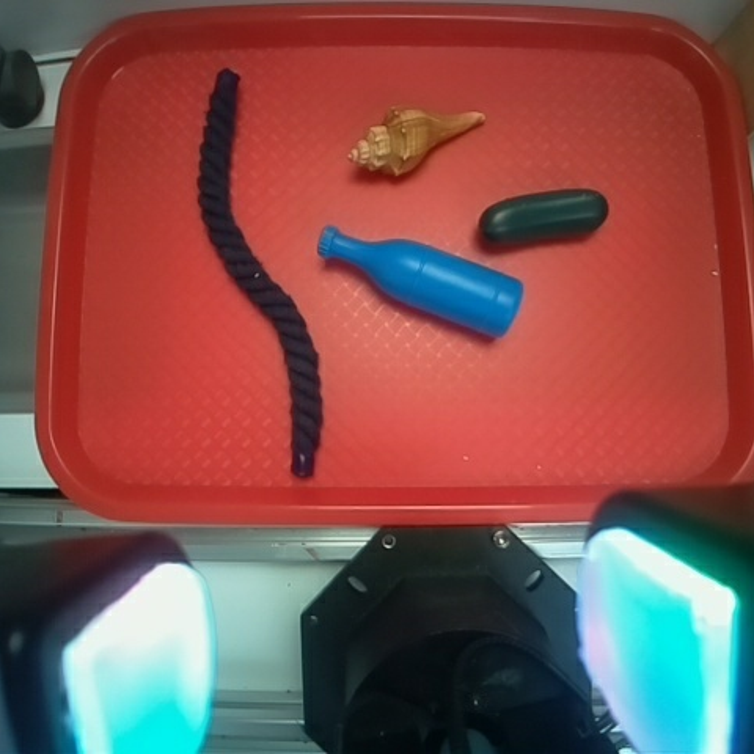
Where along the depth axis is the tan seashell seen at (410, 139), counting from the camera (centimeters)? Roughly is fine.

27 centimeters

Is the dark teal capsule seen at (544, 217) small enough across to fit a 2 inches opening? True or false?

True

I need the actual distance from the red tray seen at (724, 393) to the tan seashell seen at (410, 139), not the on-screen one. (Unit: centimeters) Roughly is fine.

23 centimeters

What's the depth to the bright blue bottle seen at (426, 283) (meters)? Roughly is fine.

0.27 meters

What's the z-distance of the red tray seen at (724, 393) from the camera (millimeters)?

295 millimeters

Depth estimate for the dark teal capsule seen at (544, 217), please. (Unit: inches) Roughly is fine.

11 inches

